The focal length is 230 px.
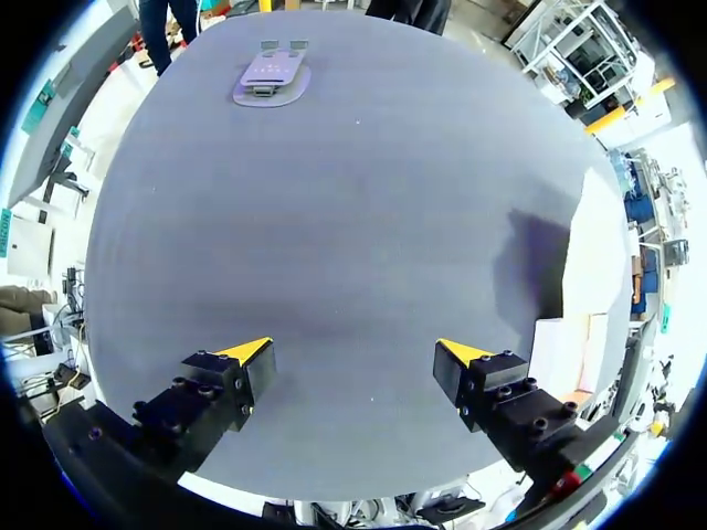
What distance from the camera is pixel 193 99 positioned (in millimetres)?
177

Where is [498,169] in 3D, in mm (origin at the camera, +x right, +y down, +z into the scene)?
(169, -105, 223)

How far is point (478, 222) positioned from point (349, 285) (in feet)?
0.466

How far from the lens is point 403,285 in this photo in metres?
0.189

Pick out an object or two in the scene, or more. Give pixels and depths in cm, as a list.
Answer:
- phone stand (271, 75): 17.4 cm

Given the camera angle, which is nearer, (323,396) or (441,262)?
(323,396)

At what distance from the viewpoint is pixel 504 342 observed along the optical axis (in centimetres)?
19.9

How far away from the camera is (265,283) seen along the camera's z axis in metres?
0.173

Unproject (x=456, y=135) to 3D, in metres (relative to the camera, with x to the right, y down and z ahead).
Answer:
(0.114, -0.139, 0.218)

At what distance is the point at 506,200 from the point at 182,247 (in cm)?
33.1

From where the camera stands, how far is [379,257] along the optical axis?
0.188 m

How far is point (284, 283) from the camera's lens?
17.5 centimetres

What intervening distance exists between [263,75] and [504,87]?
37.8 cm

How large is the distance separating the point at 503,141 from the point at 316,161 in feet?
0.789

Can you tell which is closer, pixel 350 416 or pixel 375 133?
pixel 350 416

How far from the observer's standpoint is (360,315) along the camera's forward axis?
181mm

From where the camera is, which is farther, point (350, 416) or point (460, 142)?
point (460, 142)

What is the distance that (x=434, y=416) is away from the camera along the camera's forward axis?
0.180 meters
